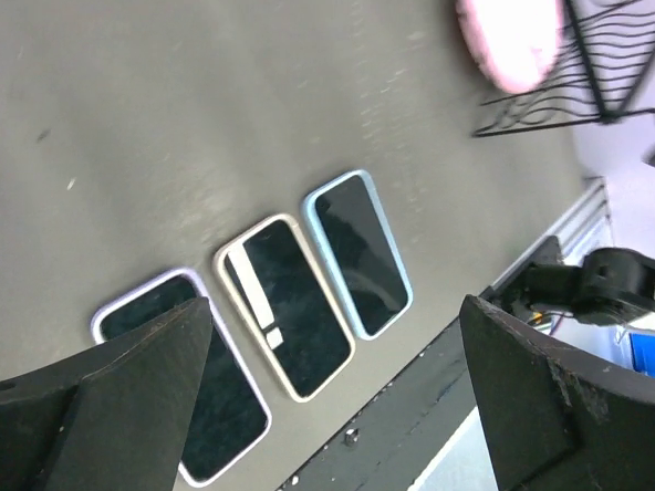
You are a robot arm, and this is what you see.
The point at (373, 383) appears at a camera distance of 43 centimeters.
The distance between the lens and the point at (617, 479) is 6 centimeters.
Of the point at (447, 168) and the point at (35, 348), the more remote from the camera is the point at (447, 168).
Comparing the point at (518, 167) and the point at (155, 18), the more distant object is the point at (518, 167).
